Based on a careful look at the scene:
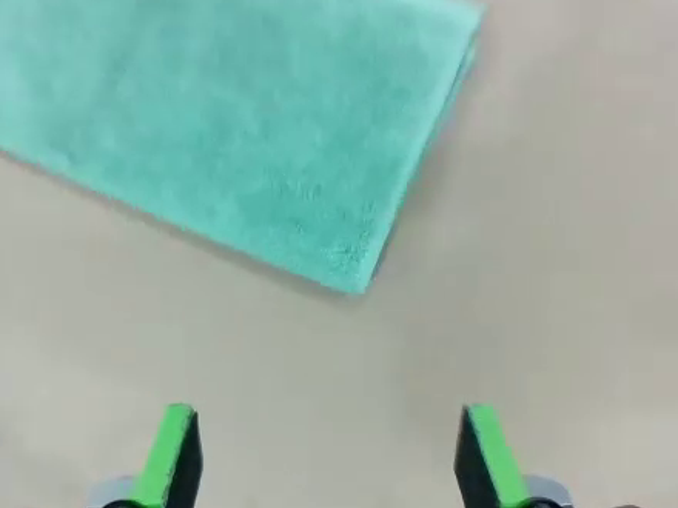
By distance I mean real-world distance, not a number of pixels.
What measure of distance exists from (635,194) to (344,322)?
19.1cm

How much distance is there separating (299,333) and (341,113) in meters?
0.125

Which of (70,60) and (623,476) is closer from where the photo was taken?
(70,60)

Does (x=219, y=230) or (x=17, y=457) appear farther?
(x=17, y=457)

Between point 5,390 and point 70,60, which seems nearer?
point 70,60

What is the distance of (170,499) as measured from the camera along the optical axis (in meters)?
0.106

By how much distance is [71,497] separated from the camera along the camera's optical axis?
13.18 inches

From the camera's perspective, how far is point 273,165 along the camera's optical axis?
0.302 m

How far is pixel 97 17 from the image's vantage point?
0.961 ft

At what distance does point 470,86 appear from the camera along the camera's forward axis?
29.7 centimetres

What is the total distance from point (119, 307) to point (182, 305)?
0.133 feet

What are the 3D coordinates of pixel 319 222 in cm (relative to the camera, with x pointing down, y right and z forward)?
(-1.7, -1.0, 30.6)

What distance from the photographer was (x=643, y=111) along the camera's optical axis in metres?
0.297

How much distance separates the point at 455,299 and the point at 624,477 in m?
0.180

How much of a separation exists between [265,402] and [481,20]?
25.5 cm

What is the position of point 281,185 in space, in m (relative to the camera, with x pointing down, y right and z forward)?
(-0.038, -0.031, 0.304)

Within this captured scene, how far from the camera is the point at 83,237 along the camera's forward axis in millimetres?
311

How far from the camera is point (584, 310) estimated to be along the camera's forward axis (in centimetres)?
31.1

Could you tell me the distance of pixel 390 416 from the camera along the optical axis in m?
0.321

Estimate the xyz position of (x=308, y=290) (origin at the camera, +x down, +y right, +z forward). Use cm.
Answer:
(2.0, -1.7, 31.3)

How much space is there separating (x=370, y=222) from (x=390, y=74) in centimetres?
8.2
